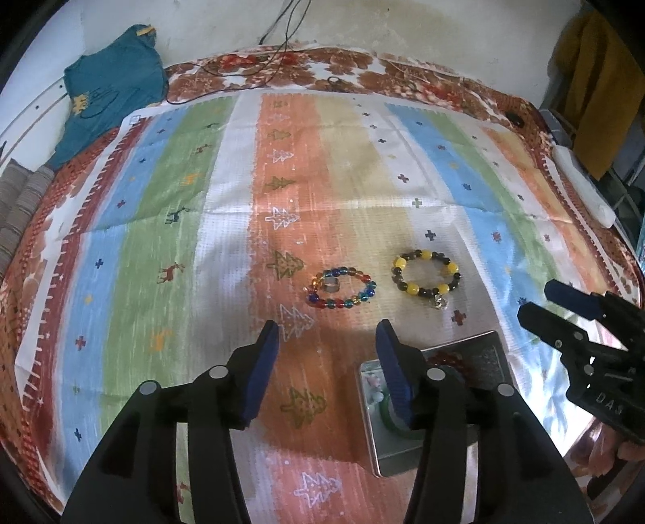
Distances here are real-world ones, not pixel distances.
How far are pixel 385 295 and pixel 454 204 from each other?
20.9 cm

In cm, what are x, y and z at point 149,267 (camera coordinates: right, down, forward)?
(-21.2, 0.2, 24.1)

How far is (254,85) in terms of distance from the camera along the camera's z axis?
524mm

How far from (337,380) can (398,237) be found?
0.189 metres

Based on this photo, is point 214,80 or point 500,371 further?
point 214,80

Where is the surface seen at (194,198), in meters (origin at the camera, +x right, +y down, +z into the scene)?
(-0.182, -0.092, 0.298)

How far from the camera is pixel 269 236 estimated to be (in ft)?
0.942

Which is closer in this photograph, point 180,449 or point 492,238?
point 180,449

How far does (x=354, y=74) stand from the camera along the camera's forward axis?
0.593 meters

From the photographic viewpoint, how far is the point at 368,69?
612mm

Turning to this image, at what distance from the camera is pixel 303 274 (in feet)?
0.876

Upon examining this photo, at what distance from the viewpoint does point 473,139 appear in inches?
20.51

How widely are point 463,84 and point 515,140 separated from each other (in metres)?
0.314

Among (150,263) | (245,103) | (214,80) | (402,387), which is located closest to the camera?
(402,387)

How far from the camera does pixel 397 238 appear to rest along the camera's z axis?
1.001 feet

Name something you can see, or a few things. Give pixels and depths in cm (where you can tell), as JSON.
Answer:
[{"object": "metal tin", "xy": [494, 348], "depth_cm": 18.2}, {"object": "hanging mustard garment", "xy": [601, 80]}, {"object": "multicoloured bead bracelet", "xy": [342, 289]}, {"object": "yellow-and-dark bead bracelet", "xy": [426, 278]}]

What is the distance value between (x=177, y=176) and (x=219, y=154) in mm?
78

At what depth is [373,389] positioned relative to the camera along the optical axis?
0.204 metres
